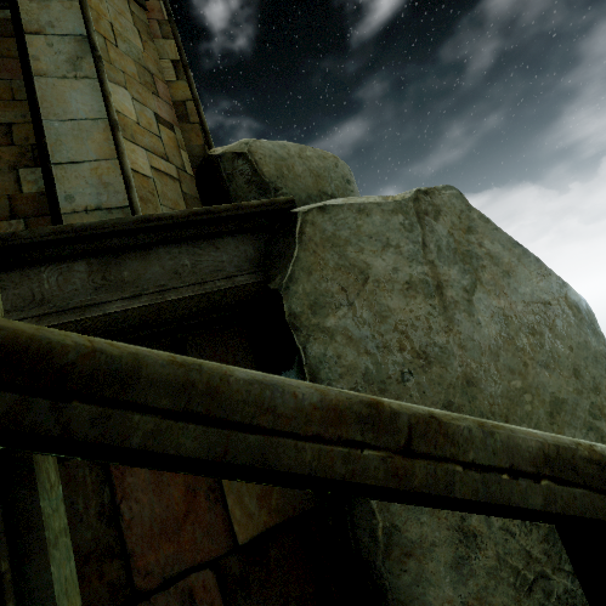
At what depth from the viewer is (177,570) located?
3.15 meters

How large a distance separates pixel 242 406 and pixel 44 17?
18.7 feet

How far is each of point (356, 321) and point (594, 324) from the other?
2.94m

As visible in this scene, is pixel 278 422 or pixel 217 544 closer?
pixel 278 422

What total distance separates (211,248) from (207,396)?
3421mm

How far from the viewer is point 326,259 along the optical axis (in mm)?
3716

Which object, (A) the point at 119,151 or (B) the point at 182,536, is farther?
(A) the point at 119,151

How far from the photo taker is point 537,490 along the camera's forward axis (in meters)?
1.05

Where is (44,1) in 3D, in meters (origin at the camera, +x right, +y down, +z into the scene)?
(-3.00, -3.50, 4.42)

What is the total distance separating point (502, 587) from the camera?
321 cm

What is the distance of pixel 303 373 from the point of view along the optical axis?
350 cm

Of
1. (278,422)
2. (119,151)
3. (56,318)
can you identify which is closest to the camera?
(278,422)

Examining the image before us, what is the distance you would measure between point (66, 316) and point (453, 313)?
353 centimetres

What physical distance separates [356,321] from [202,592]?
2541 millimetres

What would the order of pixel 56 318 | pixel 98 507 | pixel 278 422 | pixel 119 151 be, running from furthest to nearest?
pixel 119 151, pixel 56 318, pixel 98 507, pixel 278 422

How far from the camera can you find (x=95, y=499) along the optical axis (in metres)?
3.11

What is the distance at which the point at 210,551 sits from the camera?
326cm

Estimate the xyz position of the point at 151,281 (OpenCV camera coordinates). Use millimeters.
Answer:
(-1483, -216, 3791)

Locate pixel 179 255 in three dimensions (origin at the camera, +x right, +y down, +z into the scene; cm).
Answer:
(-126, -49, 396)

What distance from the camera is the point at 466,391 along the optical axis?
354 centimetres

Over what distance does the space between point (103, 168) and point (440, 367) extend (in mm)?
3936

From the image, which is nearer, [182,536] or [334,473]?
[334,473]

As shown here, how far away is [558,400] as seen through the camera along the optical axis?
3864mm
